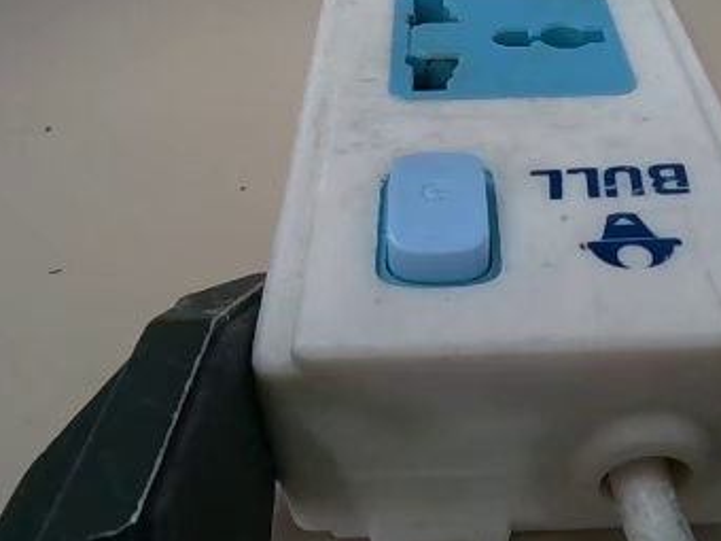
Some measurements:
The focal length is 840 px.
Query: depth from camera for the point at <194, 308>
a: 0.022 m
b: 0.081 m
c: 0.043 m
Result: b
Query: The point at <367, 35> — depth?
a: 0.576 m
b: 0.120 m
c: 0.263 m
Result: b
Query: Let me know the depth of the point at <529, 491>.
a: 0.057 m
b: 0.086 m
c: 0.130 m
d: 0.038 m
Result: b
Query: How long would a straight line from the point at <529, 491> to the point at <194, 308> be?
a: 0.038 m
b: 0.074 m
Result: a
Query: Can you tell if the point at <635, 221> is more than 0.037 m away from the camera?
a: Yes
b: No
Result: a
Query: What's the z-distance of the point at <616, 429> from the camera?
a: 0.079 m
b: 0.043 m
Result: a
